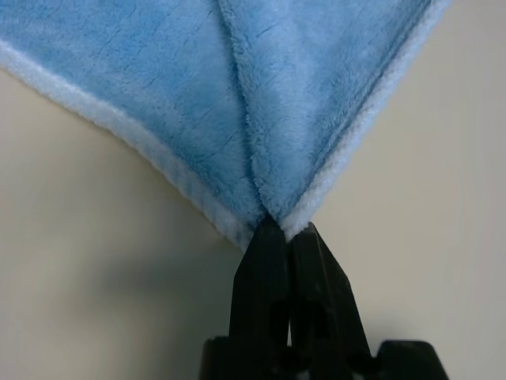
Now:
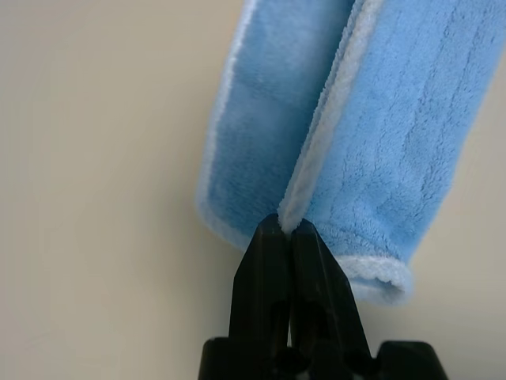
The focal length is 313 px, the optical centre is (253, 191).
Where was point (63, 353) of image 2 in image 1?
out of view
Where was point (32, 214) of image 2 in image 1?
out of view
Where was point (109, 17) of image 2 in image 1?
out of view
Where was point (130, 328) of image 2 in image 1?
out of view
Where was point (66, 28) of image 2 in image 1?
out of view
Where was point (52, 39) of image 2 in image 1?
out of view
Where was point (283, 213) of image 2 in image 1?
moved
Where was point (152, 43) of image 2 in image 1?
out of view
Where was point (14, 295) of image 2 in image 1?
out of view
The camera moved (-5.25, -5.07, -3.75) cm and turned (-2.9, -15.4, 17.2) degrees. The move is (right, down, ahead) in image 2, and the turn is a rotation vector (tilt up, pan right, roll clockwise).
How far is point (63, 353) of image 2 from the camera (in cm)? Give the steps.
In image 1: out of view, so can't triangulate
Depth ≈ 21.0 cm
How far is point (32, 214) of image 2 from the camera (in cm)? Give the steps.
In image 1: out of view, so can't triangulate
Depth ≈ 21.7 cm
